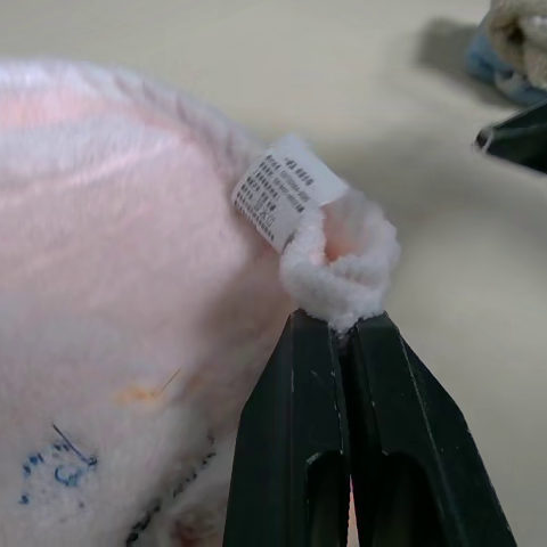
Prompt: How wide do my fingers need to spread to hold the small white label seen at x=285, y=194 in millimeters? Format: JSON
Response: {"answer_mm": 23}

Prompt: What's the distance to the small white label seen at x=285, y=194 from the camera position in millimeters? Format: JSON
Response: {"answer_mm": 108}

